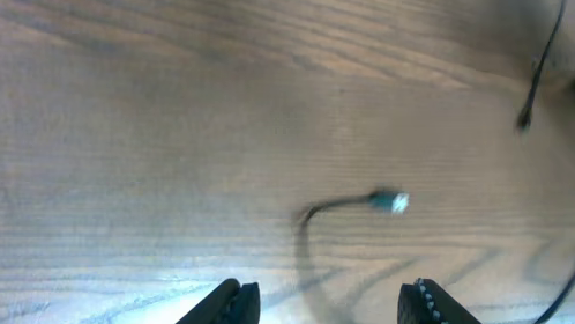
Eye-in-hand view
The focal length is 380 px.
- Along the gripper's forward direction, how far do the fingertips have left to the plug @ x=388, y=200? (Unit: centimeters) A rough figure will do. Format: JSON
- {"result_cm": 24}
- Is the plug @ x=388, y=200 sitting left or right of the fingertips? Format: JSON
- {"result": "right"}
